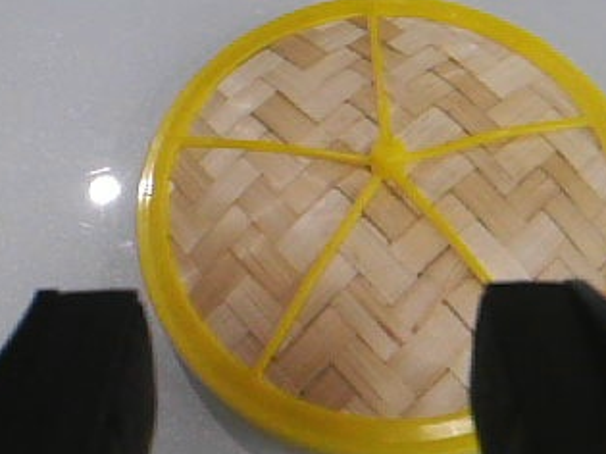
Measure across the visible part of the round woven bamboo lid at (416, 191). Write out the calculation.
Real size ≈ 21.8 cm
Edges: (205, 380), (565, 59)
Apparent size = √((565 - 205)² + (380 - 59)²) = 482 px
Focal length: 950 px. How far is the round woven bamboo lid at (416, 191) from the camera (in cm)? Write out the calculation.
Depth = focal length × real size / apparent size = 950 × 21.8 / 482 = 43.0 cm
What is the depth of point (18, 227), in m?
0.435
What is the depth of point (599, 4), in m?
0.485
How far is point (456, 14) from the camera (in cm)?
46.2
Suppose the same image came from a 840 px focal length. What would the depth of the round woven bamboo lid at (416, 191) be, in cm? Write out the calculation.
Depth = focal length × real size / apparent size = 840 × 21.8 / 482 = 38.0 cm
